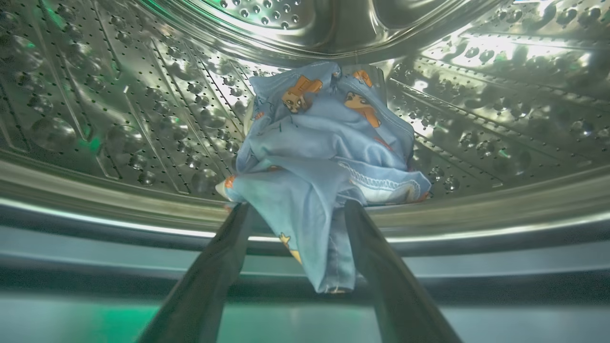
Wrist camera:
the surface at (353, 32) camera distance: 31.2 cm
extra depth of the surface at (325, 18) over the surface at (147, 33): 4.6 cm
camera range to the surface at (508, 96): 21.9 cm
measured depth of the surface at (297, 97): 26.3 cm
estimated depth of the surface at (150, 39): 25.6 cm
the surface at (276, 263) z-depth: 12.8 cm
